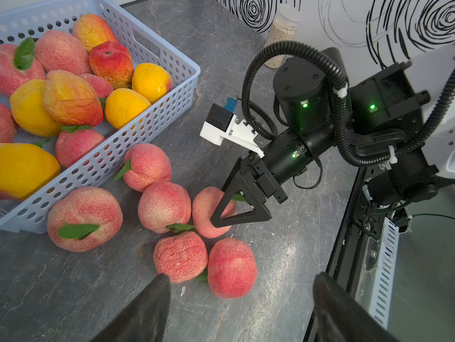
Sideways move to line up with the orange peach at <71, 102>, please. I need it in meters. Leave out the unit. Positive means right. -0.218
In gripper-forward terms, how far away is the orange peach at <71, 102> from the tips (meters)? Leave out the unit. 0.195
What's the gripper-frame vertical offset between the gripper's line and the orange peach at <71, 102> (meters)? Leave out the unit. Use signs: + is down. -0.052
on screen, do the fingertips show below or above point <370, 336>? above
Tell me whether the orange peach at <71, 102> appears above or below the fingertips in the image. above
